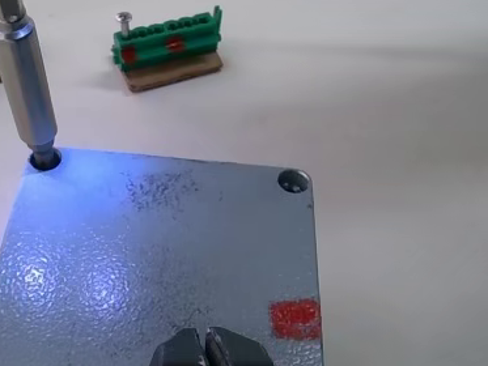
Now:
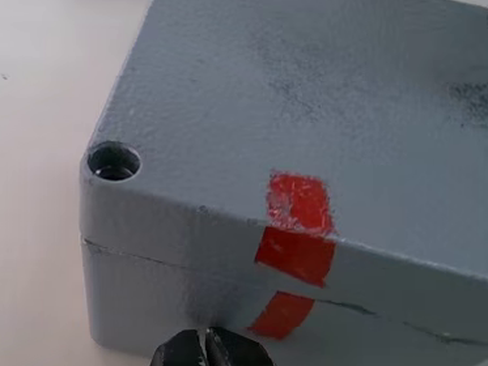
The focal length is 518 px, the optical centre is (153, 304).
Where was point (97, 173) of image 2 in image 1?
moved
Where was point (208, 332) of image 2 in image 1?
on the gripper
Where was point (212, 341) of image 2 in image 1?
on the gripper
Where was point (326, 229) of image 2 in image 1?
moved
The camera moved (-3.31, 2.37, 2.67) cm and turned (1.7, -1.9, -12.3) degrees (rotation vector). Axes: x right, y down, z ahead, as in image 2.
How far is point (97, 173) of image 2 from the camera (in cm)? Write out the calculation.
In image 1: it moved, so can't triangulate
Depth by eye ≈ 7.6 cm
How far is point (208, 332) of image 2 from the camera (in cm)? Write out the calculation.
In image 1: it moves with the camera, so can't triangulate
Depth by eye ≈ 9.5 cm
